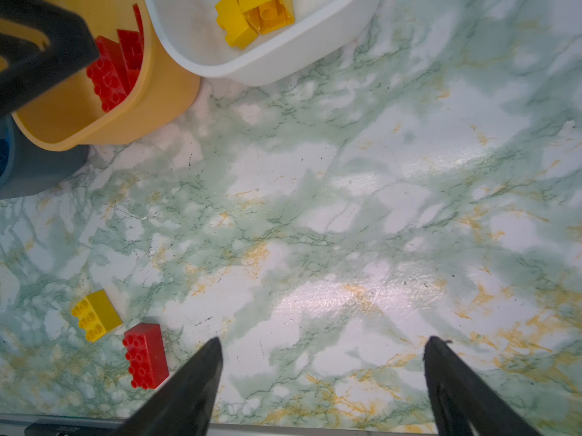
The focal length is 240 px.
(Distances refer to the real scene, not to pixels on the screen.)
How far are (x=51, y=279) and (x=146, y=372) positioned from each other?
0.606ft

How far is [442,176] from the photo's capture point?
175mm

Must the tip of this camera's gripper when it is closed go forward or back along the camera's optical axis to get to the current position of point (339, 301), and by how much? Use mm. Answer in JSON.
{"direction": "forward", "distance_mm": 125}

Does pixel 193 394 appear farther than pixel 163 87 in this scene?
No

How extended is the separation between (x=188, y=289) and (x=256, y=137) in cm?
17.0

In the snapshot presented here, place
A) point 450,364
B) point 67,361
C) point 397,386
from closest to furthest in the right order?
point 450,364
point 397,386
point 67,361

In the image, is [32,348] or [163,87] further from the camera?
[32,348]

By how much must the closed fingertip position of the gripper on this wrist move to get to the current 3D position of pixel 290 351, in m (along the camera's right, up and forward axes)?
(-0.009, -0.076, 0.151)

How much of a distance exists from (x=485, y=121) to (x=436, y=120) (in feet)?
0.107

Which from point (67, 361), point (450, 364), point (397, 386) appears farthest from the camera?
point (67, 361)

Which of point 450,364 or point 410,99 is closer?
point 450,364

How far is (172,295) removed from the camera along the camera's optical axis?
291mm

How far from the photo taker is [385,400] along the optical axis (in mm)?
217

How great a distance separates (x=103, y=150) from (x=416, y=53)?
32.9 centimetres

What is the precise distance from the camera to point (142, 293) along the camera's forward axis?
1.007 feet

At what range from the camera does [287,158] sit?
0.719 ft

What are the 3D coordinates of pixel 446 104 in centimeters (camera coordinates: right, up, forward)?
(11.6, 7.9, 16.8)

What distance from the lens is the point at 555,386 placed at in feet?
0.544

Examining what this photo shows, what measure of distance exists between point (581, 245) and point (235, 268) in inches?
11.07

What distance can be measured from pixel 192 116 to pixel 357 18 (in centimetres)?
17.1

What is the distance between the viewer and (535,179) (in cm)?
15.3

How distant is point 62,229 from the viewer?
33.9 centimetres

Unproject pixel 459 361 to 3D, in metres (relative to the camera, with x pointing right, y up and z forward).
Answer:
(0.052, -0.042, 0.071)

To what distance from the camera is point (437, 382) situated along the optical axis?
0.248 ft

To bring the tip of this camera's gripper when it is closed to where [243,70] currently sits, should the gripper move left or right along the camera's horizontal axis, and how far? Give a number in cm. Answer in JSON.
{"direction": "left", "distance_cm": 4.0}

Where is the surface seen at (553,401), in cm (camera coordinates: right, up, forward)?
(20.3, -13.5, 16.8)

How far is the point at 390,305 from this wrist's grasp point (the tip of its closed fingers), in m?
0.134
